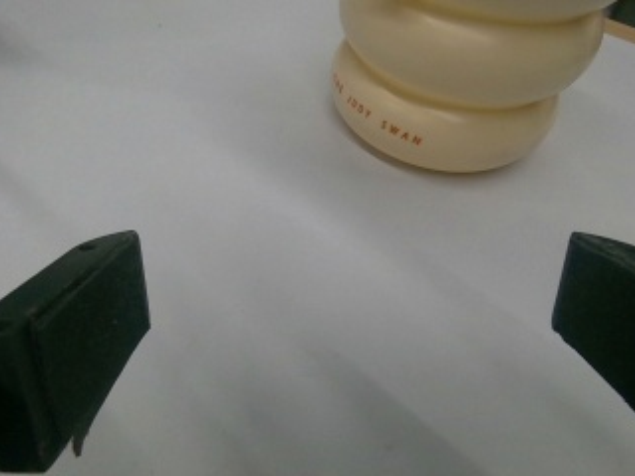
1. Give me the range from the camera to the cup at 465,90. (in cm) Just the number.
15.0
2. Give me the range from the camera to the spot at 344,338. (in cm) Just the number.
13.6
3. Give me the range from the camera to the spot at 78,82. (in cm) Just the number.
20.4
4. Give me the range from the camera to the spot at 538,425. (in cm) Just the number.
12.4
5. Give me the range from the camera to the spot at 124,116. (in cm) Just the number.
19.2
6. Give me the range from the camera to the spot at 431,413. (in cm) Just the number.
12.4
